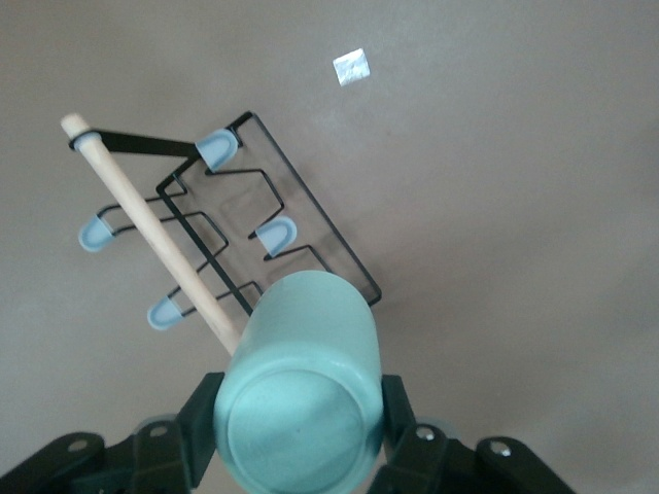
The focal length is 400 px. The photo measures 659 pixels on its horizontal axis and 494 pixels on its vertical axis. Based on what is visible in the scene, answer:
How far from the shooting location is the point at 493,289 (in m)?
0.40

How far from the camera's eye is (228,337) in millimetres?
249

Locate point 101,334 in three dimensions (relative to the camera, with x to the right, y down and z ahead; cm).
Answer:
(-27.1, 10.2, 46.5)

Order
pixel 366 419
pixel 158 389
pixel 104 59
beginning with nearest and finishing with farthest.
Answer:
pixel 366 419
pixel 104 59
pixel 158 389

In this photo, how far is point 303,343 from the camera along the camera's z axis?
0.13 m

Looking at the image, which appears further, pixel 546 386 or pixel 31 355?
pixel 31 355

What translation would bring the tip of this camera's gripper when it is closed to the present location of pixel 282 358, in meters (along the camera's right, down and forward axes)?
(-0.005, -0.025, -0.039)

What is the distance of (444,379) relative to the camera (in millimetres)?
422

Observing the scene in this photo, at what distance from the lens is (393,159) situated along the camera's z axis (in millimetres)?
384

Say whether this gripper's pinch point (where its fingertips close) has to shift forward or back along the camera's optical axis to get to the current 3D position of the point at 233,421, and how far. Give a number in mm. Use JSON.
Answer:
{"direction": "back", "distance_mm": 37}

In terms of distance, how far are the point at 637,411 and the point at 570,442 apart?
0.236ft

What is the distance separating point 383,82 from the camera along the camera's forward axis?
37.1 centimetres

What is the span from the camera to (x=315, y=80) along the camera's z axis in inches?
14.93

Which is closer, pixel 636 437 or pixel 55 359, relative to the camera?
pixel 636 437

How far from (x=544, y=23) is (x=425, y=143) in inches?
5.52

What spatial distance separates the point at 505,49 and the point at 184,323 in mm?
424

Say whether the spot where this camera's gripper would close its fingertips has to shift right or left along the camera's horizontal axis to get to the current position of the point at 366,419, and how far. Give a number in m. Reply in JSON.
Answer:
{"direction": "right", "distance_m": 0.021}

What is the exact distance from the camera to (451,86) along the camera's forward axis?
0.36 meters

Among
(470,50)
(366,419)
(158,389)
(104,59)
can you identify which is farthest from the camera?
(158,389)

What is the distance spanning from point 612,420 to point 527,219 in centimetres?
23.0

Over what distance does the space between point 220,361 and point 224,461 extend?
339mm

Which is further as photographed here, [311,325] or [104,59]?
[104,59]

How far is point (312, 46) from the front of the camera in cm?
37.3

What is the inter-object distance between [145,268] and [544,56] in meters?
0.45

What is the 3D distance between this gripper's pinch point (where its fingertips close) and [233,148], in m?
0.16

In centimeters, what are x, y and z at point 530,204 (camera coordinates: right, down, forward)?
(18.8, -4.2, 37.5)

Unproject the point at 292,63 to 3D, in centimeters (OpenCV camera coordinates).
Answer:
(-3.7, -17.7, 37.8)
